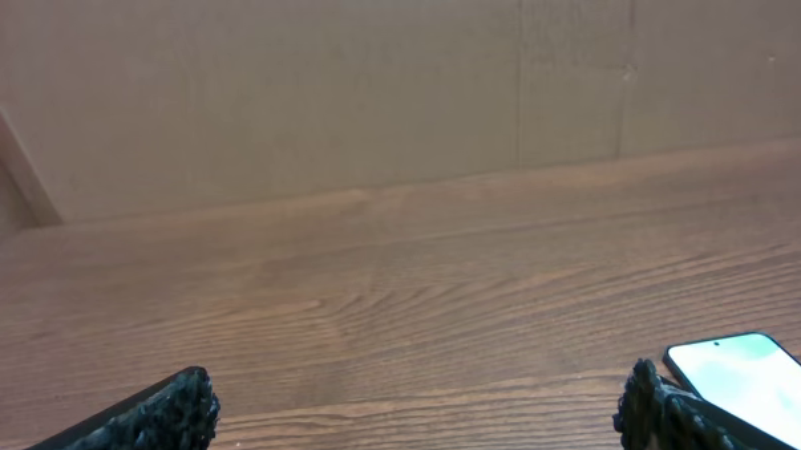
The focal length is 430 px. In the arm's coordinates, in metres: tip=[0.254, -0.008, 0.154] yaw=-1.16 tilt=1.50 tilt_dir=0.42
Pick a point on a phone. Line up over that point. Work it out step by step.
Phone: pixel (739, 371)
Going straight down, the gripper lands: below the picture
Offset right in the picture ≈ 0.191 m
Offset up in the picture ≈ 0.132 m
Picture right, in the arm's axes = (cos(yaw), sin(yaw)) = (cos(-1.16), sin(-1.16)) = (0.399, -0.917)
Picture up, in the arm's axes = (-sin(yaw), cos(yaw)) = (0.917, 0.399)
Move = offset right * picture right + offset up * picture up = 0.191 * (0.399, -0.917) + 0.132 * (0.917, 0.399) = (0.197, -0.122) m
Target = tip + move = (0.254, -0.008) + (0.197, -0.122) = (0.451, -0.130) m
Distance to move = sqrt(0.197^2 + (-0.122)^2) = 0.232 m
Lined up before the move (within 0.02 m)? 0.232 >= 0.02, so no
